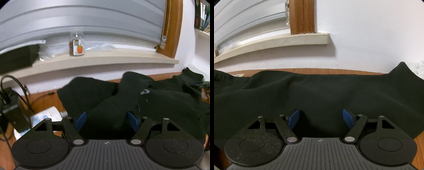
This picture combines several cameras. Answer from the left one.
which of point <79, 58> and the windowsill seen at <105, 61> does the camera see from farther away the windowsill seen at <105, 61>
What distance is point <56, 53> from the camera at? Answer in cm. ~24.9 cm
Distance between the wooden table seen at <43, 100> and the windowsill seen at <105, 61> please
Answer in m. ~0.229 m
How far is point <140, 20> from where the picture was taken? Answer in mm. ~368 mm
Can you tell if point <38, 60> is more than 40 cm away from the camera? no
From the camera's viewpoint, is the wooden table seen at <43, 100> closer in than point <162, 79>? yes
